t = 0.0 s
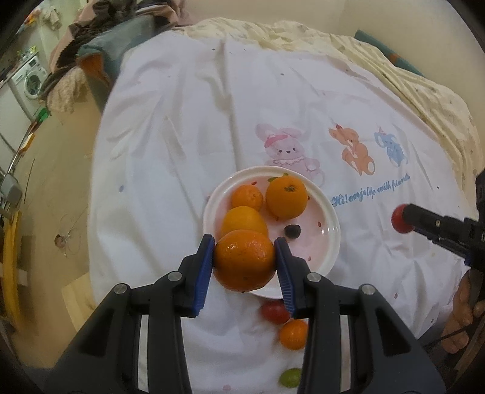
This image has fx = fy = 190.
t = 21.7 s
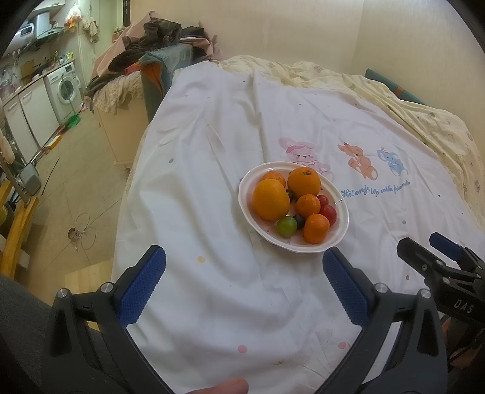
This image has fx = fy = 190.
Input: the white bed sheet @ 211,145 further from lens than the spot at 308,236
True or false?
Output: true
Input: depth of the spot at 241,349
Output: around 15.2 centimetres
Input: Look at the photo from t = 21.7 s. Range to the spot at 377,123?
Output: around 62.5 centimetres
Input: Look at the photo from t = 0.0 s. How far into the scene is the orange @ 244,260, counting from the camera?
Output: around 10.0 centimetres
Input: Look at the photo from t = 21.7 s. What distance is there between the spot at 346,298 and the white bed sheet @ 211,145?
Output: around 36.3 centimetres
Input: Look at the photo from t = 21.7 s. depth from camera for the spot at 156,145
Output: around 36.0 centimetres
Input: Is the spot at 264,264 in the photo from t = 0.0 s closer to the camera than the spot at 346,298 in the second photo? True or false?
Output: false
